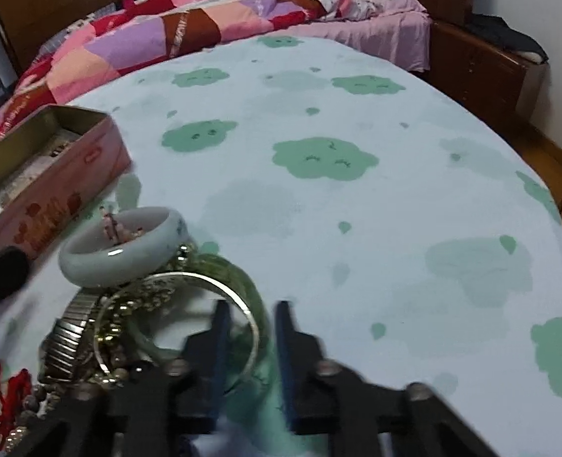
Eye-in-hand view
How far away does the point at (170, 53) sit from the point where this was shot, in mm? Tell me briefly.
Roughly 780 mm from the viewpoint.
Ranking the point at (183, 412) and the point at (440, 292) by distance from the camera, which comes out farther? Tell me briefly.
The point at (440, 292).
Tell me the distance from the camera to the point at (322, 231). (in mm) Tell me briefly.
That's 166 mm.
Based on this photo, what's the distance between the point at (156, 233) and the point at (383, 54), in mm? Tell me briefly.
~1315 mm
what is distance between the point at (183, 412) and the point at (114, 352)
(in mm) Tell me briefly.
It comes to 70 mm.
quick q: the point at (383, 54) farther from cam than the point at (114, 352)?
yes
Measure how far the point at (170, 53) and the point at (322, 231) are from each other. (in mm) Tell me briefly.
roughly 892 mm
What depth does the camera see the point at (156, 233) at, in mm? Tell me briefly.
The depth is 129 mm.
